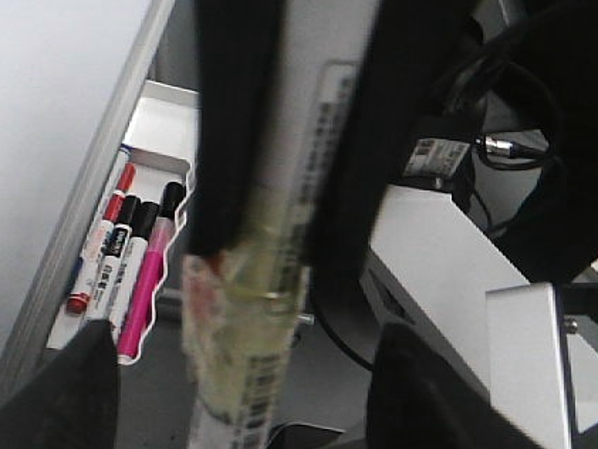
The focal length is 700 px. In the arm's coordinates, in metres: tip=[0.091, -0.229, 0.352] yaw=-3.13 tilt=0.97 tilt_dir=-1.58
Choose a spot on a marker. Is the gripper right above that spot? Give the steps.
Marker: at (270, 330)
Going straight down, the gripper lands at: (246, 371)
Gap right in the image ≈ 0.003 m
Gap up in the image ≈ 0.003 m
Image right, in the arm's axes = (cos(yaw), sin(yaw)) = (cos(-3.13), sin(-3.13)) = (-1.000, -0.012)
Image up, in the arm's axes = (-sin(yaw), cos(yaw)) = (0.012, -1.000)
Move = gap right × image right + gap up × image up = 0.003 × (-1.000, -0.012) + 0.003 × (0.012, -1.000) = (-0.003, -0.003) m
Goal = tip + move = (0.091, -0.229) + (-0.003, -0.003) = (0.088, -0.232) m
Distance to move = √((-0.003)² + (-0.003)²) = 0.004 m
Lined up (within 0.02 m)? 0.004 < 0.02, so yes
